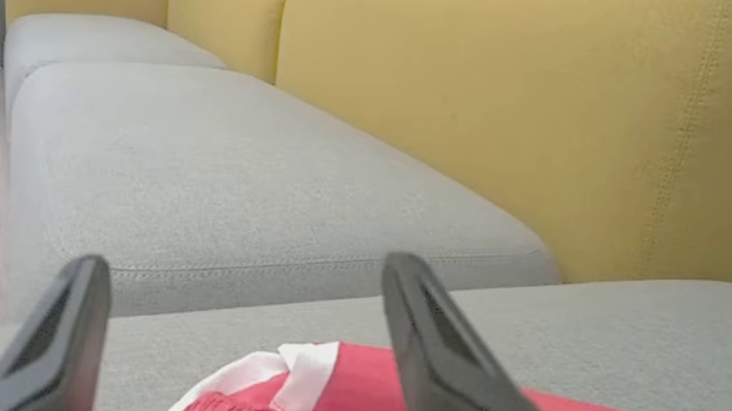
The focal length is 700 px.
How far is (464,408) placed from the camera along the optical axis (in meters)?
0.084

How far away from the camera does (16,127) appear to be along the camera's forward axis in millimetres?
1147

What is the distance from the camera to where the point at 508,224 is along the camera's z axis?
83.3cm

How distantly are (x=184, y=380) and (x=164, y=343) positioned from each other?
4.7 cm

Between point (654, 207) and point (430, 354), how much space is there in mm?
756

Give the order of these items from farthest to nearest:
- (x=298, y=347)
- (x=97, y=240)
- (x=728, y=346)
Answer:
1. (x=97, y=240)
2. (x=728, y=346)
3. (x=298, y=347)

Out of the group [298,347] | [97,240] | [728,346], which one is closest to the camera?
[298,347]

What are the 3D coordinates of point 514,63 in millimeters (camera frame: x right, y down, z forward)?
(186, -182, 945)

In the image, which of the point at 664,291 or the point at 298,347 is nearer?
the point at 298,347

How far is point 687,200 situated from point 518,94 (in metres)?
0.247

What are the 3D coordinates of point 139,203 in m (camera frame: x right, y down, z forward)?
(-0.224, -0.002, 0.667)

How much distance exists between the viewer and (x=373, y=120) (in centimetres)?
125.2

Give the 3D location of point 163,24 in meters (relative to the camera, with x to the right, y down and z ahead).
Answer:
(-0.786, -0.706, 2.644)

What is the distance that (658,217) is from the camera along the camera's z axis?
0.791m

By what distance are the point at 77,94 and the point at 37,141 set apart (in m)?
0.230

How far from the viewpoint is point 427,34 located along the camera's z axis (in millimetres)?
1124

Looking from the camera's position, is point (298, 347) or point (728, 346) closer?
point (298, 347)

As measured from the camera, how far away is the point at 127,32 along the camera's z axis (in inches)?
80.52

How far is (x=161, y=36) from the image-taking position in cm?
213.4

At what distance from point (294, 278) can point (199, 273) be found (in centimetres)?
9.2

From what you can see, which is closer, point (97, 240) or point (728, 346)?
point (728, 346)

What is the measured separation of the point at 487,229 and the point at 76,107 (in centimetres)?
64.2

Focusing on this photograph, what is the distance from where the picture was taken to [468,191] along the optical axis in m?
0.937
